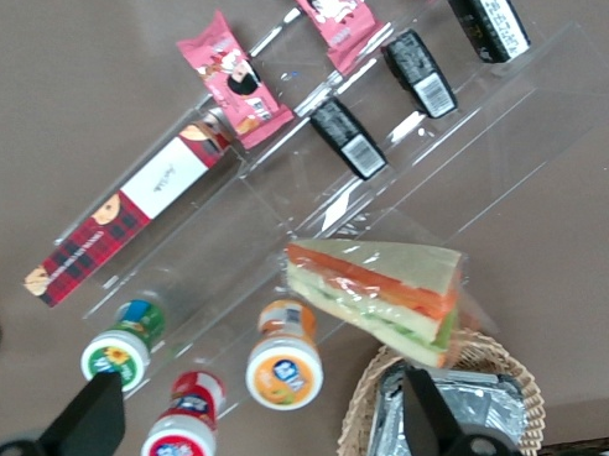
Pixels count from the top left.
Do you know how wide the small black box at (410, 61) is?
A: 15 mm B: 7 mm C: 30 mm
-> C
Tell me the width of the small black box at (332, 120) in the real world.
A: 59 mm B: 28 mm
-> B
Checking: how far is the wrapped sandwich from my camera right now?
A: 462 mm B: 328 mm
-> B
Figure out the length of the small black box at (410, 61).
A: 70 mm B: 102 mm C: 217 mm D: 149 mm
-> A
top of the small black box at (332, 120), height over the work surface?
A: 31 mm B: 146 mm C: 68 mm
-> B
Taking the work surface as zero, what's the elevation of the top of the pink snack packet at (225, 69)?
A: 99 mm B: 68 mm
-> B
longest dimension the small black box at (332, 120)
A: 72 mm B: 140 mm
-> A
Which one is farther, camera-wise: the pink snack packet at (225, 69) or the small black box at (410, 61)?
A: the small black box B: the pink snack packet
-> B
